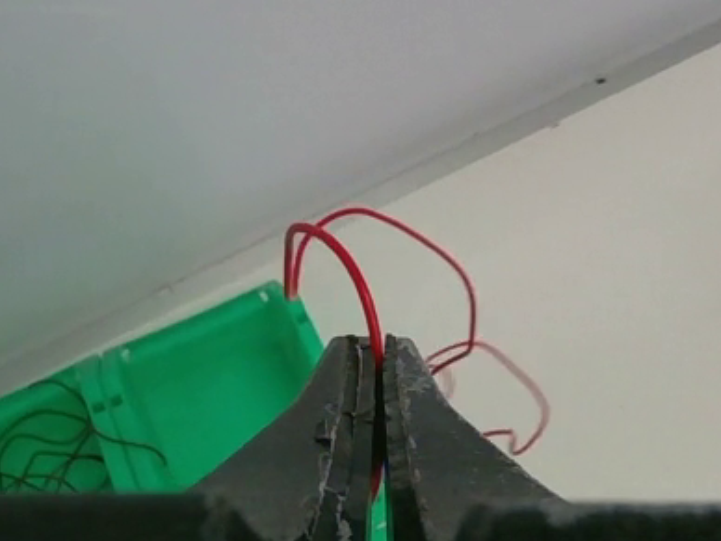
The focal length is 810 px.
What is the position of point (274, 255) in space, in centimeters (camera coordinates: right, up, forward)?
(-6.4, 1.1, 58.9)

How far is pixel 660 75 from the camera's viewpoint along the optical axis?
65.8cm

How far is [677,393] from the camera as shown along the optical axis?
1.733ft

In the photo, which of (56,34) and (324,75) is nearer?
(56,34)

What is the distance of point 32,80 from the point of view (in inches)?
14.99

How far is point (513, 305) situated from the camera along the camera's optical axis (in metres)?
0.557

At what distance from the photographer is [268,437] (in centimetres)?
9.5

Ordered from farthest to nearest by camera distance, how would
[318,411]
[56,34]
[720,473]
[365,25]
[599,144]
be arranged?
[599,144] → [720,473] → [365,25] → [56,34] → [318,411]

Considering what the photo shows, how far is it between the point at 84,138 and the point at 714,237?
17.32 inches

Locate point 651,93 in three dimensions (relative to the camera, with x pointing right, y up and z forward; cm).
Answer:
(23.9, 14.6, 64.9)

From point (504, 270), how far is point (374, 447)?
19.04 inches

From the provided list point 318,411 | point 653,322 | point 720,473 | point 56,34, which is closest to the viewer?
point 318,411

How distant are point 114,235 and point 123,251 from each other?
0.019 m

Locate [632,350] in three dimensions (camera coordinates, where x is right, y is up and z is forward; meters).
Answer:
(0.185, -0.054, 0.542)

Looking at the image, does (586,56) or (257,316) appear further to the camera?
(586,56)

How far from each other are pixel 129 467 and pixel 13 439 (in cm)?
9.7

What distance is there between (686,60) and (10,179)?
0.540m

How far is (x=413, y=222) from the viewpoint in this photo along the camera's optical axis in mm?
591

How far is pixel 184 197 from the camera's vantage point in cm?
51.2

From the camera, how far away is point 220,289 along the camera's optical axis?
0.575 meters

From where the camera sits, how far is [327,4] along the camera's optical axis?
439 millimetres

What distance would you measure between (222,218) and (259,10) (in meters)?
0.171

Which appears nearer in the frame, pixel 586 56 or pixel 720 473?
pixel 720 473
